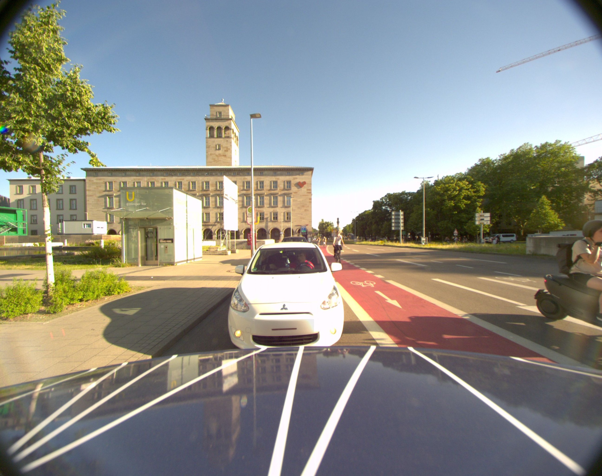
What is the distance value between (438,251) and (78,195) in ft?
278

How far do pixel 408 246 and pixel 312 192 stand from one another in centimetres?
3463

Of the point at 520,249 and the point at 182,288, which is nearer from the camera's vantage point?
the point at 182,288

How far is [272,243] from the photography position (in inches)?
1358

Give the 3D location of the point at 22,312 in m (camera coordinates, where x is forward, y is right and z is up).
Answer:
(4.01, -5.30, -1.37)

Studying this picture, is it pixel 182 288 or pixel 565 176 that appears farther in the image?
pixel 565 176

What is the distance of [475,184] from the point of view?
171 ft

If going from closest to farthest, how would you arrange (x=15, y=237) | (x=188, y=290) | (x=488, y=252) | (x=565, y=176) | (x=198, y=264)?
(x=188, y=290) < (x=198, y=264) < (x=488, y=252) < (x=15, y=237) < (x=565, y=176)

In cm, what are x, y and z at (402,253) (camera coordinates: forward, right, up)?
(1837, 869, -117)

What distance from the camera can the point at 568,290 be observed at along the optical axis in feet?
10.9

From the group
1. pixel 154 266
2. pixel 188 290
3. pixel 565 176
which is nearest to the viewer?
pixel 188 290

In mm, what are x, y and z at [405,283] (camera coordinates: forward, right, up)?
(7382, 3623, -1492)

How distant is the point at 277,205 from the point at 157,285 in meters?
50.1

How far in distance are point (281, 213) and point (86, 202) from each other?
179 ft

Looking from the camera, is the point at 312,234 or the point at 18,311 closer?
the point at 18,311

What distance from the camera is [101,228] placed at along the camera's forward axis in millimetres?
45941

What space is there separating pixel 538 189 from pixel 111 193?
107734 millimetres

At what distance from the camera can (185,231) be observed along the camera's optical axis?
12.5 metres

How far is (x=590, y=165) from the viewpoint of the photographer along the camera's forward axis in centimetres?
5069

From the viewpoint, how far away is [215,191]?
182 feet

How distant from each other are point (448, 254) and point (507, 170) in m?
62.6

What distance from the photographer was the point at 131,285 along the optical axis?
7.26m

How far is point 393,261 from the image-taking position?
44.4 feet
